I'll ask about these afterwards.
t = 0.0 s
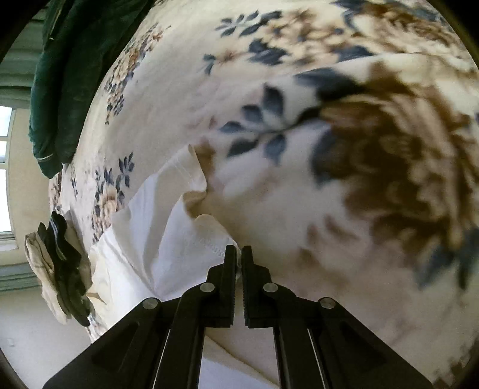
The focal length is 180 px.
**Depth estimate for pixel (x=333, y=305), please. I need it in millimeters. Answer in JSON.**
{"answer_mm": 60}

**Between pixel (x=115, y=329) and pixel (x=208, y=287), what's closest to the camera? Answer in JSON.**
{"answer": "pixel (x=115, y=329)"}

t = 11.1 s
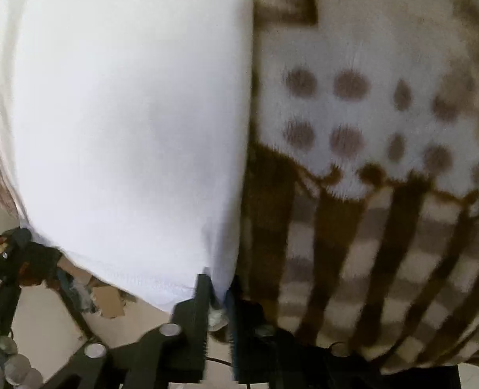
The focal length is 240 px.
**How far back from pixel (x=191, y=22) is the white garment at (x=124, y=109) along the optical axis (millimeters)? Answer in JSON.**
{"answer_mm": 24}

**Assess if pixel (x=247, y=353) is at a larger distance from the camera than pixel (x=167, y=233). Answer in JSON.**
{"answer": false}

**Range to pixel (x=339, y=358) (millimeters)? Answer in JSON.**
{"answer_mm": 61}

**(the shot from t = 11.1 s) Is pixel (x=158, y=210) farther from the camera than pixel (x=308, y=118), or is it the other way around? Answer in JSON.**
{"answer": "pixel (x=158, y=210)"}

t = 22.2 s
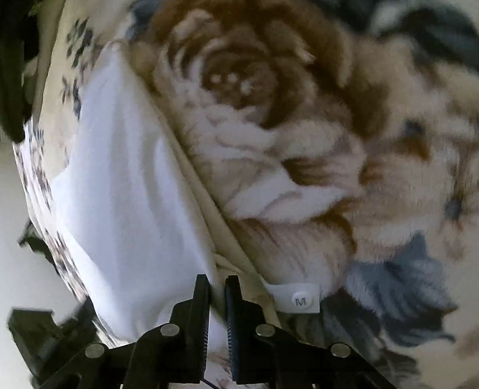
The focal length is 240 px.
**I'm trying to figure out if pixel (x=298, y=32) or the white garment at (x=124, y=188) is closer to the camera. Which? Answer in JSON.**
{"answer": "pixel (x=298, y=32)"}

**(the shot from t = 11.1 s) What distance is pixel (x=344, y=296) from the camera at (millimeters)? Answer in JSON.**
{"answer_mm": 91}

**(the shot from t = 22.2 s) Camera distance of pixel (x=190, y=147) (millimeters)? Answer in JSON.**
{"answer_mm": 139}

